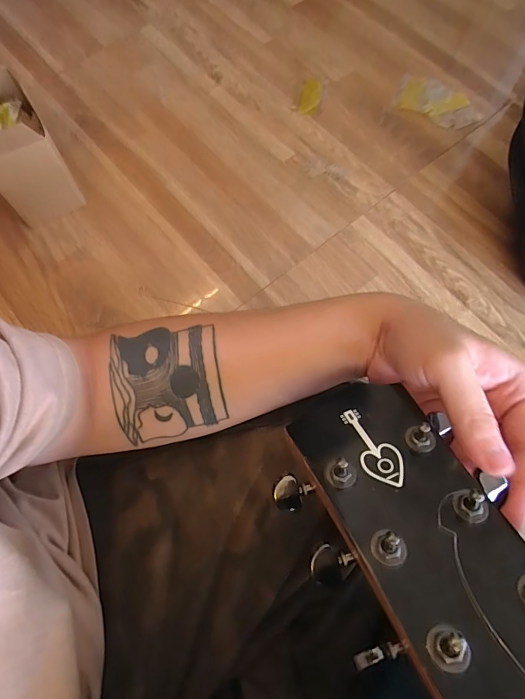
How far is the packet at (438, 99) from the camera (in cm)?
71.0
